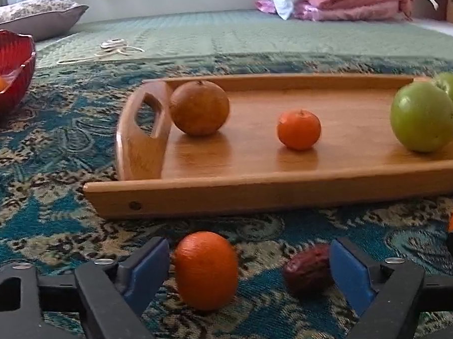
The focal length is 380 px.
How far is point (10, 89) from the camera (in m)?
0.381
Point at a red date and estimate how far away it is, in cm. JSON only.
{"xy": [308, 275], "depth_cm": 16.4}
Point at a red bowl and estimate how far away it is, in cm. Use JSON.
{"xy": [4, 61], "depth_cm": 47.5}
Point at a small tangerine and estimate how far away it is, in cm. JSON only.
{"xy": [299, 130], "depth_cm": 29.0}
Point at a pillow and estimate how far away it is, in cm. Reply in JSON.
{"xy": [4, 18], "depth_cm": 104.1}
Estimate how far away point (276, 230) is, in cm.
22.0
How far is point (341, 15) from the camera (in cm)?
132.4
